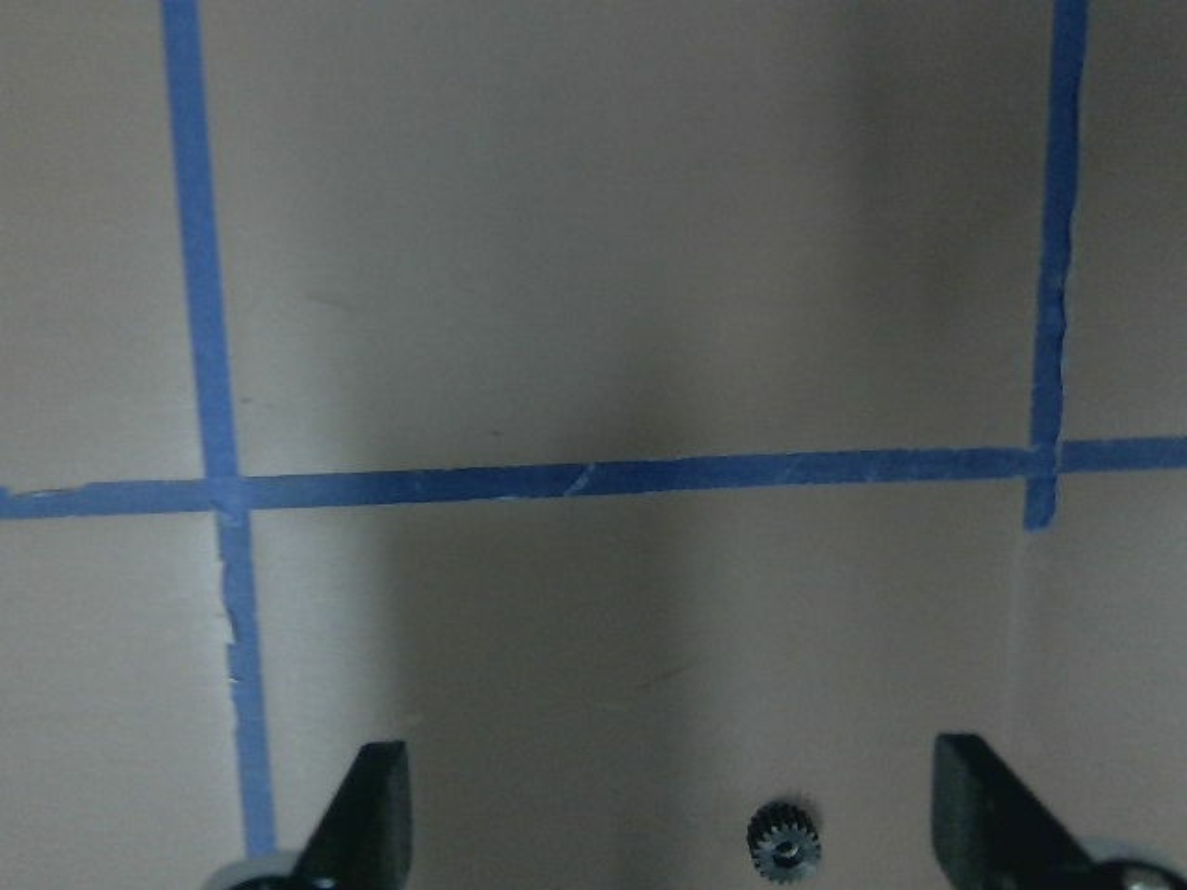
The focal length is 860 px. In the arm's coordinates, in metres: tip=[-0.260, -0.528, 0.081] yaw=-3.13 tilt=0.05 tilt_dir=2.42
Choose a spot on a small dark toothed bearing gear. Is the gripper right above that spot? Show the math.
Small dark toothed bearing gear: pixel (781, 835)
Going straight down, the gripper lands at: (629, 586)
Gap right in the image ~ 0.047 m
Gap up in the image ~ -0.082 m
Image right, in the arm's axes = (cos(yaw), sin(yaw)) = (cos(-3.13), sin(-3.13)) = (-1.000, -0.012)
Image up, in the arm's axes = (-sin(yaw), cos(yaw)) = (0.012, -1.000)
Move = gap right * image right + gap up * image up = 0.047 * (-1.000, -0.012) + (-0.082) * (0.012, -1.000) = (-0.048, 0.081) m
New position = tip + move = (-0.260, -0.528) + (-0.048, 0.081) = (-0.308, -0.447) m
Distance to move = sqrt((-0.048)**2 + 0.081**2) = 0.094 m
Lined up (within 0.02 m)? 0.094 >= 0.02, so no
